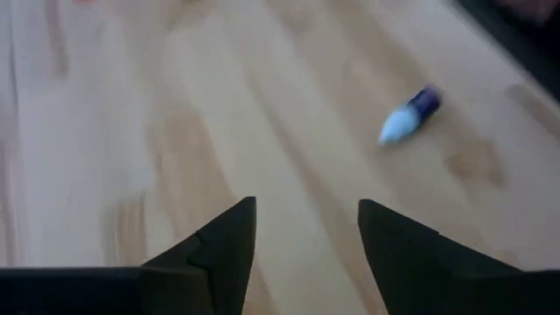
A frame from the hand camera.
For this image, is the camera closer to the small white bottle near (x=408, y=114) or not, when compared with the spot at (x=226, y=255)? No.
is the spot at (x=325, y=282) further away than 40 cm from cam No.
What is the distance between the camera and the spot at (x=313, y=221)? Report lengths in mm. 174 mm.
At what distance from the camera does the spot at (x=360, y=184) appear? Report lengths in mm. 181 mm.
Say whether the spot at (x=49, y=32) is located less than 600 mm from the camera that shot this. Yes.
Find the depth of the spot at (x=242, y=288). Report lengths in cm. 8.6 cm.
